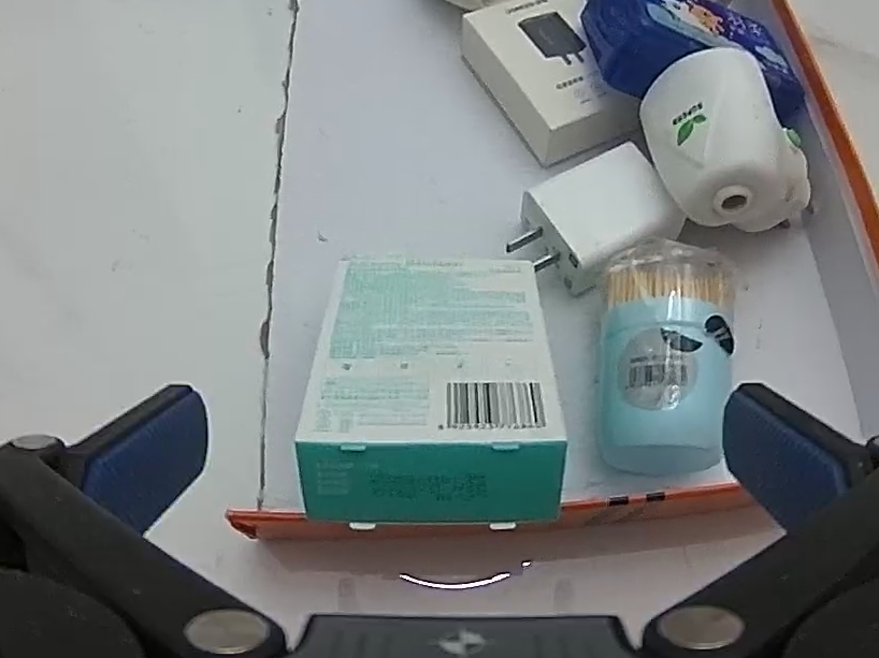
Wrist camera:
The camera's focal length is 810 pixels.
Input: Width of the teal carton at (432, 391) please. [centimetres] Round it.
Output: around 7 centimetres
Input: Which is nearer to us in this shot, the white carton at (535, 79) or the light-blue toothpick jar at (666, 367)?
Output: the light-blue toothpick jar
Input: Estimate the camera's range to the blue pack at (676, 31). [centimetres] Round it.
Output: around 30 centimetres
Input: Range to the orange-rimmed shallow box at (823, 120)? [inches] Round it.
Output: around 12 inches
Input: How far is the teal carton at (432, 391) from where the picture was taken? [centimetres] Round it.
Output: around 22 centimetres
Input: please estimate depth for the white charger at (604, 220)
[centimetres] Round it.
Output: around 29 centimetres
